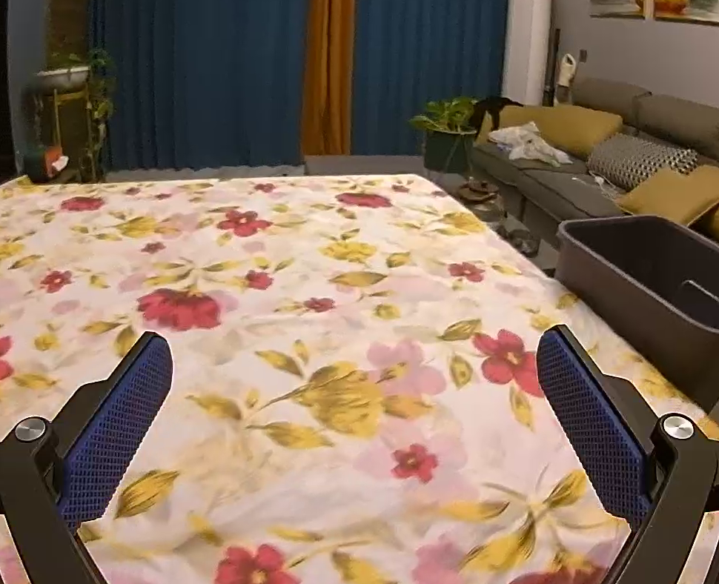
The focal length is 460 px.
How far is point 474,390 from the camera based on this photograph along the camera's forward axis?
0.319 metres

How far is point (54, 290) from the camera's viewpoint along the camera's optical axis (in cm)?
38.2

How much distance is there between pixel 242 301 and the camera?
407mm

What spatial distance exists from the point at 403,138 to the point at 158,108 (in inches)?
76.33

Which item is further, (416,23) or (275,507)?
(416,23)

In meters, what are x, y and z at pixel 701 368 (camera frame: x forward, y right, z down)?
(0.295, 0.283, 0.079)

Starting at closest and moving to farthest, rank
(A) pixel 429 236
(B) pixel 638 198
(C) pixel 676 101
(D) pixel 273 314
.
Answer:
1. (D) pixel 273 314
2. (A) pixel 429 236
3. (B) pixel 638 198
4. (C) pixel 676 101

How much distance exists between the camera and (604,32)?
250.5 centimetres

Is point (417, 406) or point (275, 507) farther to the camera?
point (417, 406)

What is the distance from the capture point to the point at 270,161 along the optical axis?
3.321 metres

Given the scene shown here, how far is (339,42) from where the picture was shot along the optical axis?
2.974 m

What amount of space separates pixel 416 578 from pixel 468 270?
1.130 feet

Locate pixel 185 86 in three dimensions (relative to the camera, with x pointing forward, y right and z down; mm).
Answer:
(2897, -1296, -1473)

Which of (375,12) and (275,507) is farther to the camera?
(375,12)

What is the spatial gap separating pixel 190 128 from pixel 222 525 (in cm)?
335.6

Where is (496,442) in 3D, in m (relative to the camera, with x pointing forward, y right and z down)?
(0.274, 0.088, 0.101)

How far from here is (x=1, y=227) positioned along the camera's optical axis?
1.610ft

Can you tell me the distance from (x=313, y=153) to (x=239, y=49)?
3.271 feet

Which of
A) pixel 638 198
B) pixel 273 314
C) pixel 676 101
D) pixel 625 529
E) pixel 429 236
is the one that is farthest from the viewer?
pixel 676 101

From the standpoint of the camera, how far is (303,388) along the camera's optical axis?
12.40 inches

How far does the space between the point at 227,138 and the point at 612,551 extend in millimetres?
3429

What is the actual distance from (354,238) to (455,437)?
0.315 meters

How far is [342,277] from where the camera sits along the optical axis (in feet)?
1.494
